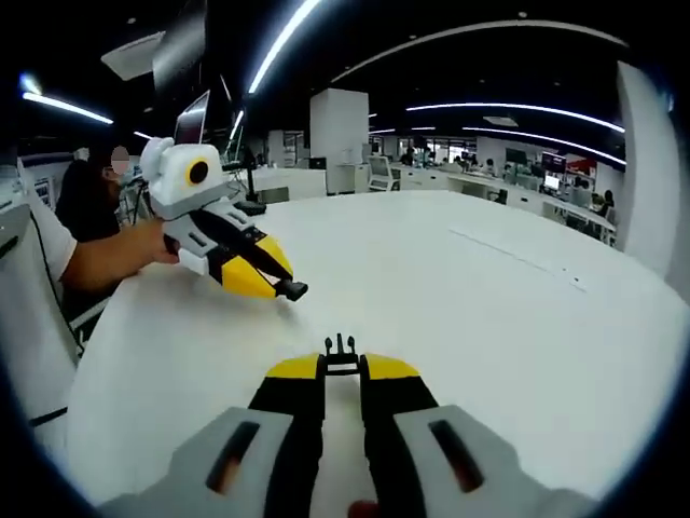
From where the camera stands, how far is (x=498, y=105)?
287.7cm

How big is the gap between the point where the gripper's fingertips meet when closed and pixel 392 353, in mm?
34

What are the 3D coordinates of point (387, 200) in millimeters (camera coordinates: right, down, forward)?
(130, -176, 667)

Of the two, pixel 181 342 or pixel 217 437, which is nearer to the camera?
pixel 217 437

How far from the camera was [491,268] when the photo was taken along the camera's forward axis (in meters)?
0.26

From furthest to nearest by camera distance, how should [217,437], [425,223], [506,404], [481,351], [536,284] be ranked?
[425,223], [536,284], [481,351], [506,404], [217,437]

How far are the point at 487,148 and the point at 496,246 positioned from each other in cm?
566.0

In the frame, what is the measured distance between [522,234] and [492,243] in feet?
0.48

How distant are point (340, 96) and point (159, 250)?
4869mm

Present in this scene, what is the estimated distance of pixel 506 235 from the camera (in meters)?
0.38

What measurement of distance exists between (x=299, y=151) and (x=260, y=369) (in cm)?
594.2

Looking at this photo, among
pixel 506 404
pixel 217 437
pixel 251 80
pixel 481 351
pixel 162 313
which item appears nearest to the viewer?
pixel 217 437

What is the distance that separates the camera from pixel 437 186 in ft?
7.86

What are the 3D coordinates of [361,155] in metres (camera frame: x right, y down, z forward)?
(0.313, -1.852, 3.839)

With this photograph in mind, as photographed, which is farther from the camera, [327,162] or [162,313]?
[327,162]

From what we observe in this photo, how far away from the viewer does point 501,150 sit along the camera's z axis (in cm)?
394.1

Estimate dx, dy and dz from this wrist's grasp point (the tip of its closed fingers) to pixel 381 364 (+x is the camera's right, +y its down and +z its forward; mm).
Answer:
(6, -5, -26)

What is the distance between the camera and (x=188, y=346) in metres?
0.14

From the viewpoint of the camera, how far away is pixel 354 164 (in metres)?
3.81

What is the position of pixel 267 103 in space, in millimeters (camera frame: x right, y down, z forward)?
(-1880, -3835, 4478)

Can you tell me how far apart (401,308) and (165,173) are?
250 mm

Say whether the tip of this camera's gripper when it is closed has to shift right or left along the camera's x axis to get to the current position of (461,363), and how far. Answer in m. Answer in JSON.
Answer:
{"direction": "right", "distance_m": 0.071}

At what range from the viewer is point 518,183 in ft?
7.95

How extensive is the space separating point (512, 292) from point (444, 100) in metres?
5.16

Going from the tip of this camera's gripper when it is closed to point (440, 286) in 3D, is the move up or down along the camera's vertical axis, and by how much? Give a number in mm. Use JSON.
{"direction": "up", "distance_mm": 26}

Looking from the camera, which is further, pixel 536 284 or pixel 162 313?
pixel 536 284

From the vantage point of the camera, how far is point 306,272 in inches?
10.17
